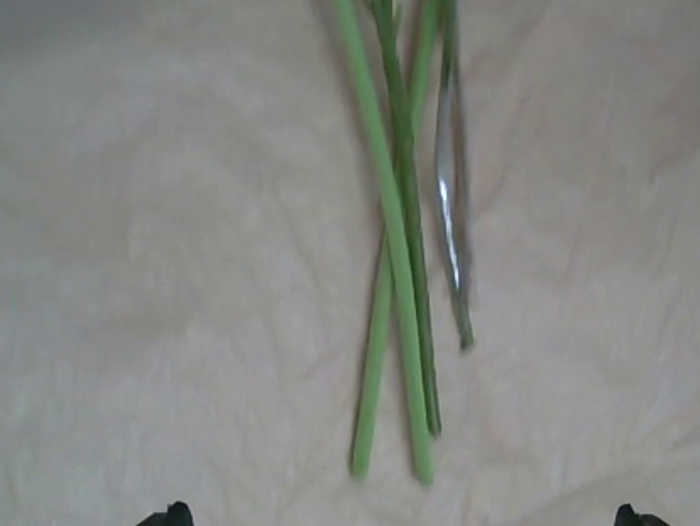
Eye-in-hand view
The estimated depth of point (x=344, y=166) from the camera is 256mm.
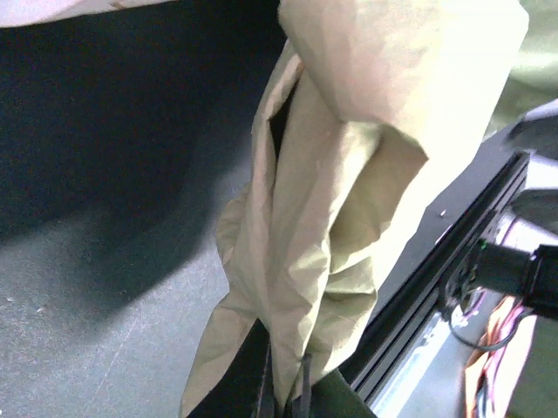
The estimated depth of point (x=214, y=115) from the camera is 143mm.
